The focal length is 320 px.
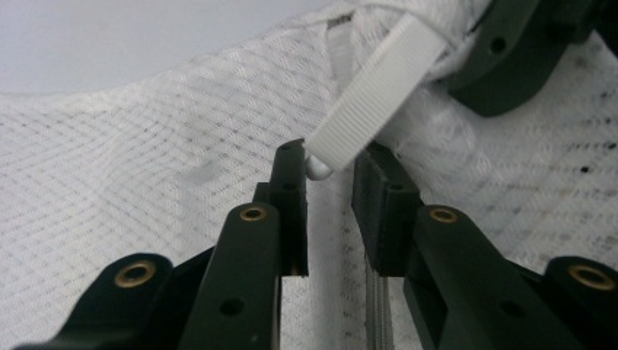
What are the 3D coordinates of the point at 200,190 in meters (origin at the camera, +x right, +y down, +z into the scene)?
(-0.058, 0.008, 0.168)

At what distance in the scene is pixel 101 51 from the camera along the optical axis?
0.238 meters

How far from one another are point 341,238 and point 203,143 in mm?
95

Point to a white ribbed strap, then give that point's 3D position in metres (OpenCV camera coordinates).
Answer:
(372, 95), at (0.019, -0.023, 0.093)

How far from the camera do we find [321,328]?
0.119 metres

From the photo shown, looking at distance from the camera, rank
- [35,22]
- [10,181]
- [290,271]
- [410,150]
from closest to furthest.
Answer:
[290,271] → [410,150] → [10,181] → [35,22]

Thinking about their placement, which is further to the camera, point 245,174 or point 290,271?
point 245,174

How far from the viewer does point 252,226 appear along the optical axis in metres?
0.074

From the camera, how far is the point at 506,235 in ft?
0.398

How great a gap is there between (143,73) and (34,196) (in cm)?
10.1

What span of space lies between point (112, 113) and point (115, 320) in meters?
0.190

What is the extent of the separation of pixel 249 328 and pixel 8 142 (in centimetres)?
24.6

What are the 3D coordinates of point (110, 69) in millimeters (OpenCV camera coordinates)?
(-144, -76, 226)

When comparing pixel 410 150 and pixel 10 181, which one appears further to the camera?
pixel 10 181

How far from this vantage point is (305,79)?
16.9cm

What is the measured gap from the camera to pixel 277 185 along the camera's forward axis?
0.285ft

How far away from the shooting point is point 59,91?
0.223m

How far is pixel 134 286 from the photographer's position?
58 mm
